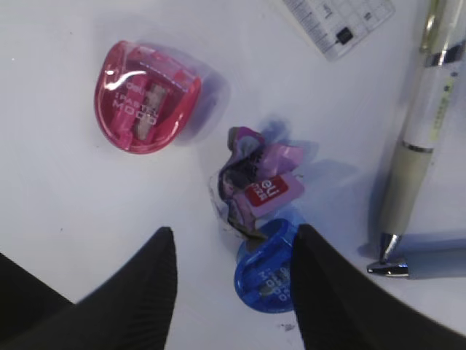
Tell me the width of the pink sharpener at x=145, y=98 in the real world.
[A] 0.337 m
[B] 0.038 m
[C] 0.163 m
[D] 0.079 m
[B]

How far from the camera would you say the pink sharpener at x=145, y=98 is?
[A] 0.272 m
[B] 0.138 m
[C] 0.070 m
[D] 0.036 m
[B]

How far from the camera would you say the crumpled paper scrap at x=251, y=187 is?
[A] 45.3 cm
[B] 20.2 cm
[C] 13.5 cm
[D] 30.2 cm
[C]

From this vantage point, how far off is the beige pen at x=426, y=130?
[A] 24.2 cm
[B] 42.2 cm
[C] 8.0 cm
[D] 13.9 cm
[D]

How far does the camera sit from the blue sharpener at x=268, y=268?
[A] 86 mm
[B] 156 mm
[B]

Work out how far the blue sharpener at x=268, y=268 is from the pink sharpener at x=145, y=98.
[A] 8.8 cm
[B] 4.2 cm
[A]

